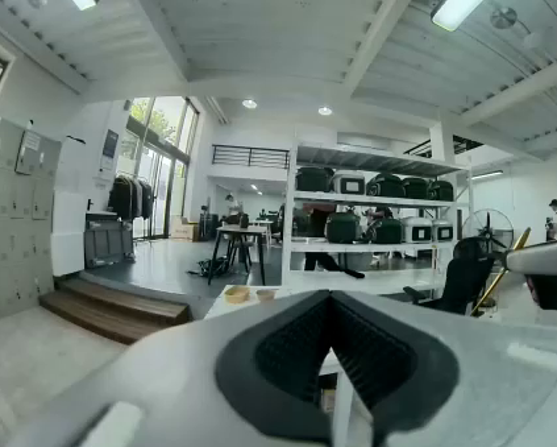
Give an estimate of the distance between the surface at (x=188, y=125) and the surface at (x=424, y=149). Report lengths in m.
Answer: 7.9 meters
Estimate, in the real 3D scene, the distance from the surface at (x=208, y=78) to the surface at (x=159, y=177). Report lengths in m.
Answer: 4.0 meters
Pick the nearer of the surface at (x=362, y=86) and the surface at (x=256, y=144).
Answer: The surface at (x=362, y=86)
Depth to the surface at (x=424, y=149), please. Report lengths in m.
Answer: 4.9 meters
How far back from the lens is the surface at (x=208, y=78), in m?
Answer: 1.9 meters
I want to know how far the surface at (x=188, y=125) is from the camera. Report lengths in m.
Answer: 6.1 meters
